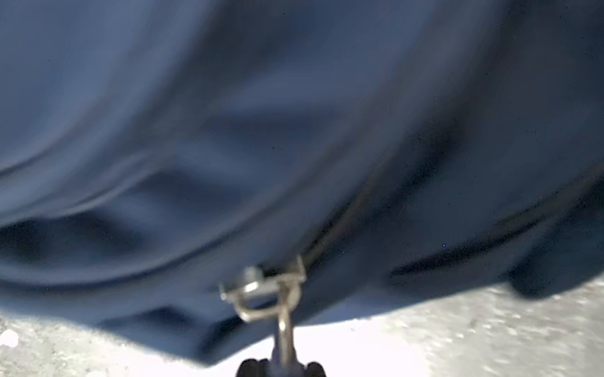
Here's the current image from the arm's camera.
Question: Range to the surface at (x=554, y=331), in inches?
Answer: It's roughly 7.4 inches from the lens.

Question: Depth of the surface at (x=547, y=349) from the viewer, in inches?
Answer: 7.5 inches, roughly.

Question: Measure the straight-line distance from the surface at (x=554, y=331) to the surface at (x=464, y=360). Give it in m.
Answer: My estimate is 0.035 metres.

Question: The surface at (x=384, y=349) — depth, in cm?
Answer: 20.4 centimetres from the camera.

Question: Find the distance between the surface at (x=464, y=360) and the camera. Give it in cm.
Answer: It's roughly 19.8 centimetres from the lens.

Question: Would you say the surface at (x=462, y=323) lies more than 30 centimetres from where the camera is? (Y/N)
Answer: N.

